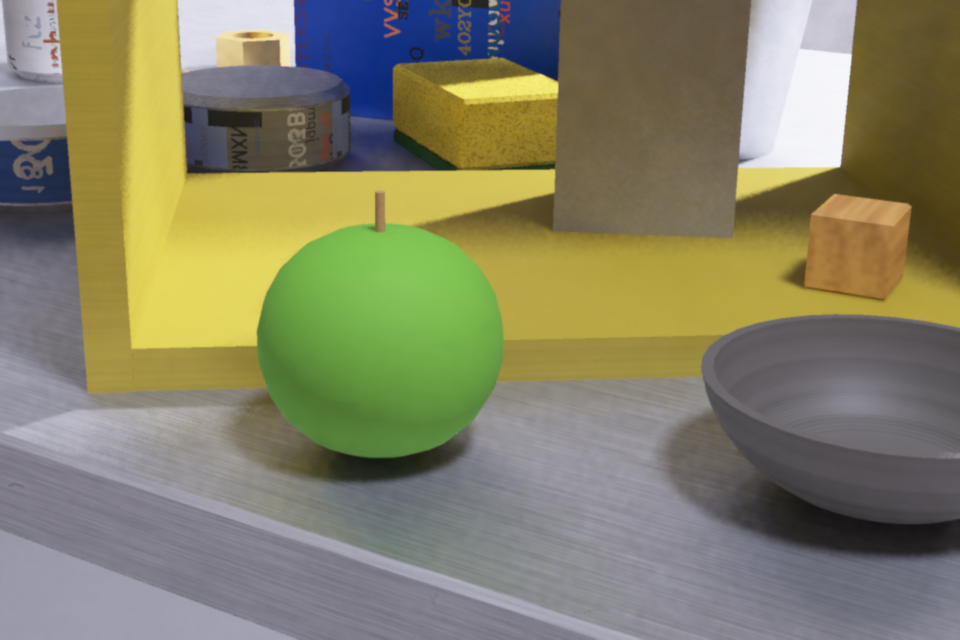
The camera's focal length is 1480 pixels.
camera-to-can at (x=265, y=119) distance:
631 millimetres
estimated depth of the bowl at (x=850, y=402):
396 millimetres
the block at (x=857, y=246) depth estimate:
460 millimetres
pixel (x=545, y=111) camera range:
639 millimetres
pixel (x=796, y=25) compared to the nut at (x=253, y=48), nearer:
Pixel (x=796, y=25)
